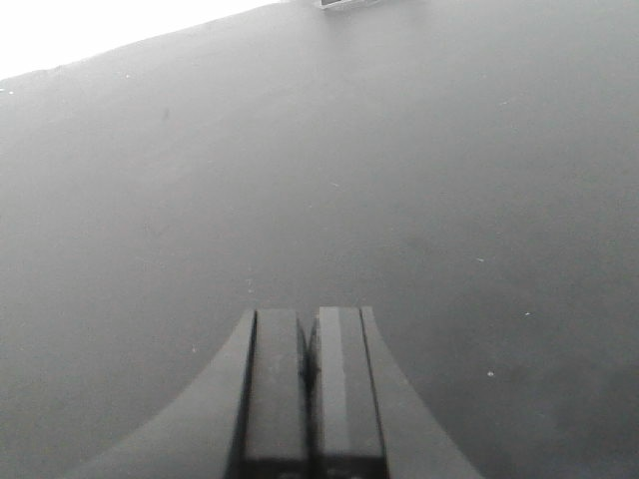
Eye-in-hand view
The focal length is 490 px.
Work out how far pixel x=631, y=264 is from the camera's viewpoint. Use inches. Use a full sentence.
From the viewpoint of this photo, pixel x=631, y=264 is 9.6 in away.
How far does pixel x=518, y=174 lie from the point of view of this shot (inches)? Use a full sentence.
Seen from the camera, pixel x=518, y=174 lies at a depth of 12.6 in.
For this image, determine the depth of pixel x=513, y=242. Use inches. Use a full sentence.
Pixel x=513, y=242 appears at a camera distance of 10.8 in.
Looking at this photo, is pixel x=196, y=201 farther from the camera than pixel x=525, y=38? Write 1 for yes and 0 for no.
0
pixel x=556, y=55 further than 7.9 in from cam
Write 1 for yes and 0 for no.
1
Need depth of pixel x=27, y=417 from the camera. Use inches. Use a full sentence.
The distance between the lens and pixel x=27, y=417 is 10.1 in.
